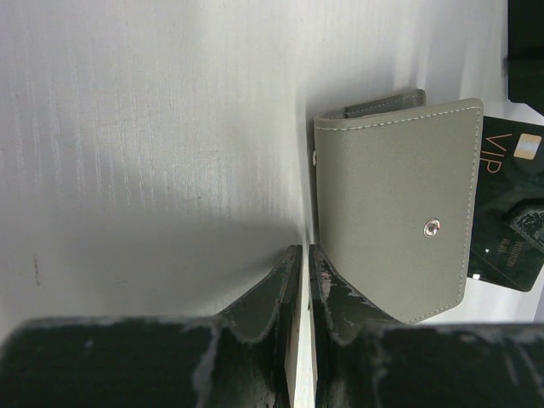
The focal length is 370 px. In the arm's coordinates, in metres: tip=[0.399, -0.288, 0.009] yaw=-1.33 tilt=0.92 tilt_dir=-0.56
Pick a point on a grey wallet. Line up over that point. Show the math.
Grey wallet: at (398, 146)
Going straight down, the gripper lands at: (297, 248)
Error right in the picture: about 0.026 m
Error up in the picture: about 0.042 m
Picture right, in the arm's axes = (cos(yaw), sin(yaw)) = (cos(-1.33), sin(-1.33)) = (0.238, -0.971)
Picture up, in the arm's axes = (-sin(yaw), cos(yaw)) = (0.971, 0.238)
Move = error right * picture right + error up * picture up = 0.026 * (0.238, -0.971) + 0.042 * (0.971, 0.238) = (0.047, -0.015) m
Goal = tip + move = (0.399, -0.288) + (0.047, -0.015) = (0.446, -0.303) m
Distance to move = sqrt(0.047^2 + (-0.015)^2) = 0.049 m
Already lined up (within 0.02 m)? 0.049 >= 0.02, so no
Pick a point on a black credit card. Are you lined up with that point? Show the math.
Black credit card: at (535, 157)
Going straight down, the gripper lands at: (297, 248)
Error right in the picture: about 0.096 m
Error up in the picture: about 0.033 m
Picture right, in the arm's axes = (cos(yaw), sin(yaw)) = (cos(-1.33), sin(-1.33)) = (0.238, -0.971)
Picture up, in the arm's axes = (-sin(yaw), cos(yaw)) = (0.971, 0.238)
Move = error right * picture right + error up * picture up = 0.096 * (0.238, -0.971) + 0.033 * (0.971, 0.238) = (0.055, -0.085) m
Goal = tip + move = (0.399, -0.288) + (0.055, -0.085) = (0.454, -0.373) m
Distance to move = sqrt(0.055^2 + (-0.085)^2) = 0.101 m
Lined up (within 0.02 m)? 0.101 >= 0.02, so no
